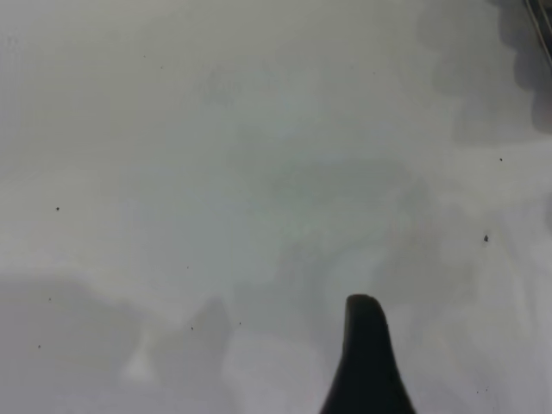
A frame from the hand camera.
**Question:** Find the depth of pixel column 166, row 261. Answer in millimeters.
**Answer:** 270 mm

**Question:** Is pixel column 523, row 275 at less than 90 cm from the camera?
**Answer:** Yes

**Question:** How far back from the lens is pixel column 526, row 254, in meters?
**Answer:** 0.393 m

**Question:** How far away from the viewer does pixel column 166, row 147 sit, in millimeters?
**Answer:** 281 mm

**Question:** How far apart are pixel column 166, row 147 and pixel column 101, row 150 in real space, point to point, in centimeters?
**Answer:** 3.3 cm

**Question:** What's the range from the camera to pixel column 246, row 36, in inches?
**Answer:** 12.5 in

